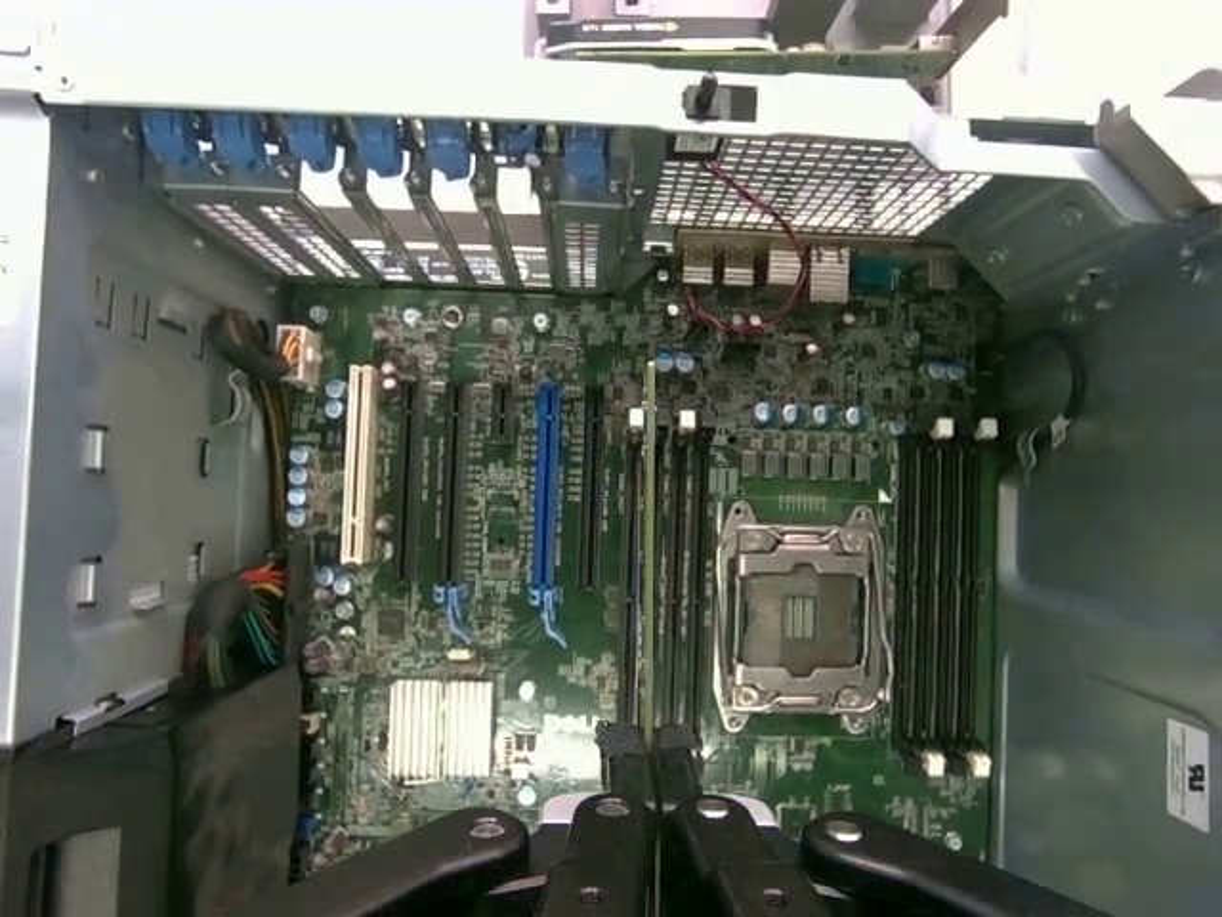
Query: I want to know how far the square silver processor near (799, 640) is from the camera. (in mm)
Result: approx. 337 mm
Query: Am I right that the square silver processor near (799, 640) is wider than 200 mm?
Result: nope
